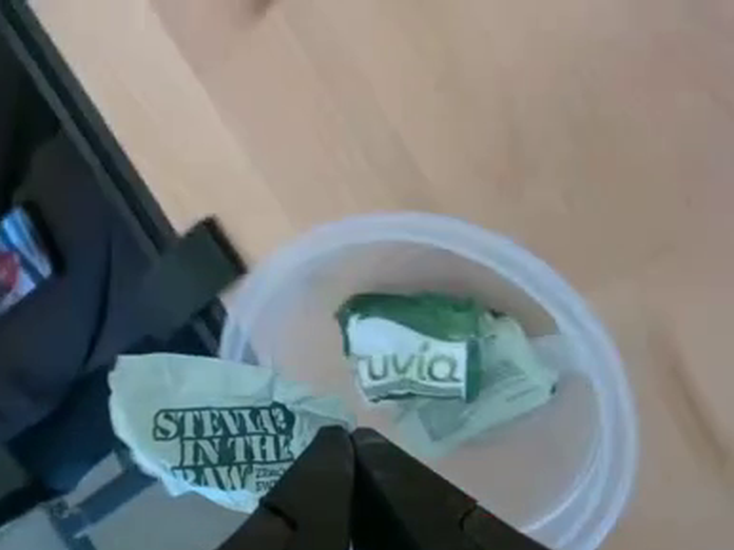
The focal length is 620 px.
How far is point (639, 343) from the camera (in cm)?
17.0
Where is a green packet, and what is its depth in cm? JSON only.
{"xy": [409, 333], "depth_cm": 18.9}
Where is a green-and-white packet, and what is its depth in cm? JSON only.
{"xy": [215, 421], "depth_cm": 11.1}
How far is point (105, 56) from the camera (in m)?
0.22
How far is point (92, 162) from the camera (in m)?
0.25
